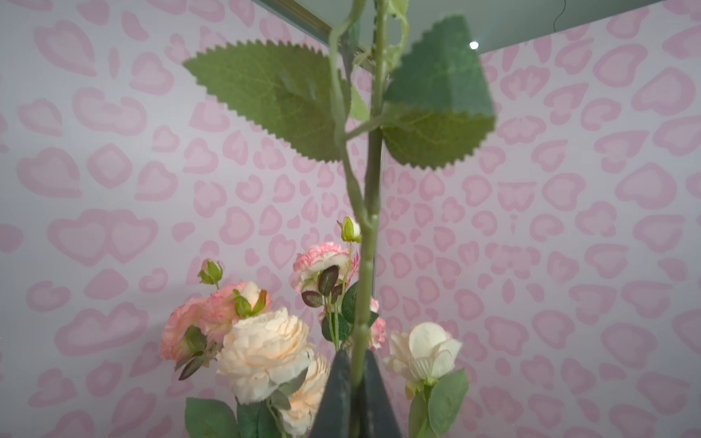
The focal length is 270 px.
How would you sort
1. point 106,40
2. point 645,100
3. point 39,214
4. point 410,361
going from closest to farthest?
point 410,361 → point 39,214 → point 106,40 → point 645,100

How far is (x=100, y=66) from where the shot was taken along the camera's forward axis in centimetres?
38.5

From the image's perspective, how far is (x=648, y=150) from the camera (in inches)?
18.29

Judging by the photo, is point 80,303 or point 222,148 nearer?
point 80,303

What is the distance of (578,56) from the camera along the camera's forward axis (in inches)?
20.62

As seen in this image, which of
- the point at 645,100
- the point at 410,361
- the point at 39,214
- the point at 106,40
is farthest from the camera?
the point at 645,100

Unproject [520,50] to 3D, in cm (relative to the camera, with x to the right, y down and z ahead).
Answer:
(38.3, -35.3, 58.8)

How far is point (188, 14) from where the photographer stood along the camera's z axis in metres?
0.458

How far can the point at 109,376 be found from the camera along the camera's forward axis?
417 mm

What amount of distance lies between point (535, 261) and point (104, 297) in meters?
0.785

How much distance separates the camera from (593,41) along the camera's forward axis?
20.04 inches

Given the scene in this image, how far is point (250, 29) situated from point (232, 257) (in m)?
0.434

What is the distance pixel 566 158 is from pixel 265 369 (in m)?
0.644

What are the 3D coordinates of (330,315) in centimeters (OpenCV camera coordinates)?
(-2.3, 10.4, 31.4)

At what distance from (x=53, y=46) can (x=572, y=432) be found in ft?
3.436

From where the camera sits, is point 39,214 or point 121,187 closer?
point 39,214

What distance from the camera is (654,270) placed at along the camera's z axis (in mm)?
461

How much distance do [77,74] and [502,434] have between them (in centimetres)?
100.3

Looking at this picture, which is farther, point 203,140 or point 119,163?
point 203,140

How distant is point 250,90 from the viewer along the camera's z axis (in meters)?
0.081

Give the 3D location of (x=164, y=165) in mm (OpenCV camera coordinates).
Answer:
(-314, -85, 452)

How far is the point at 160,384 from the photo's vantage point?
1.534 ft

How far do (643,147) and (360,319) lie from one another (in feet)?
2.181
